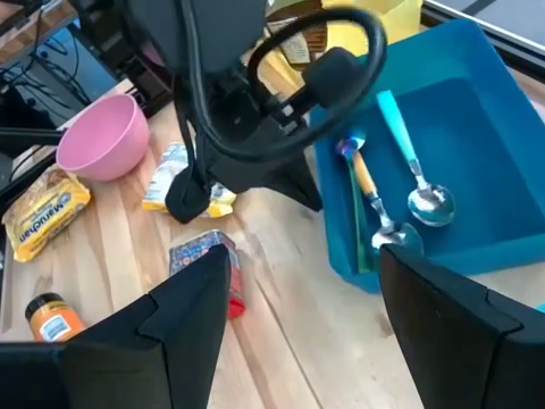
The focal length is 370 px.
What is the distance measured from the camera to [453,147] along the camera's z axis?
14.90 inches

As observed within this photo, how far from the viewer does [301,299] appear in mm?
360

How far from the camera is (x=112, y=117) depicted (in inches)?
23.83

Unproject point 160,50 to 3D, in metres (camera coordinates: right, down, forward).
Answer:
(-0.054, -0.075, 0.180)

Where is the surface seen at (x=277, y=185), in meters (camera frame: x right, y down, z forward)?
(0.004, -0.016, 0.311)

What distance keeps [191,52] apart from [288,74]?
374mm

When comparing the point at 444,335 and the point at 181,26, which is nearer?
the point at 444,335

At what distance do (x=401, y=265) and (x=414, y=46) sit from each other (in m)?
0.381

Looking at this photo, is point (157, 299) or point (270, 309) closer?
point (157, 299)

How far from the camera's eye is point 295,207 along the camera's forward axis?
1.378ft

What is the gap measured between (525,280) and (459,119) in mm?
182

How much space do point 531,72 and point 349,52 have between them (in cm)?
25.6

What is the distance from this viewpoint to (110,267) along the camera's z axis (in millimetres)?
493

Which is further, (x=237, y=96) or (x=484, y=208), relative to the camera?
(x=484, y=208)

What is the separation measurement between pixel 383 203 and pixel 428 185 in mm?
46

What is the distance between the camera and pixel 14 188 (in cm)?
68.3

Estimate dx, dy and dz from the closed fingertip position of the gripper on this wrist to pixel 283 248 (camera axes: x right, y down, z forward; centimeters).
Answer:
(0.0, 2.9, 29.0)

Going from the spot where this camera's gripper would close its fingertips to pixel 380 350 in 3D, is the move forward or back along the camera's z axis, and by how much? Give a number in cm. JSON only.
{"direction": "forward", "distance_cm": 19.8}

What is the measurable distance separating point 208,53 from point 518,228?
0.289 metres

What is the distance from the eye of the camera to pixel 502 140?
36.0cm

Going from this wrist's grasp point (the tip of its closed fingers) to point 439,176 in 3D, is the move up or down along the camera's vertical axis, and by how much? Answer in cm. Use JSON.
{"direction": "up", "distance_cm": 4.6}

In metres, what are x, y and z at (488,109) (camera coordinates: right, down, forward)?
(0.225, -0.099, 0.381)

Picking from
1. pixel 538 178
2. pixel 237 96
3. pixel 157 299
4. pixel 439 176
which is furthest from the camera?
pixel 439 176

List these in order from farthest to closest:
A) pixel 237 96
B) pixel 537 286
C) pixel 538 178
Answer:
1. pixel 538 178
2. pixel 537 286
3. pixel 237 96

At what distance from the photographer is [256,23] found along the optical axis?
0.191 m

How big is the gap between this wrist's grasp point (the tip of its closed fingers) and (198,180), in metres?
0.197

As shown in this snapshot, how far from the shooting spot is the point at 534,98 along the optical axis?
0.369m
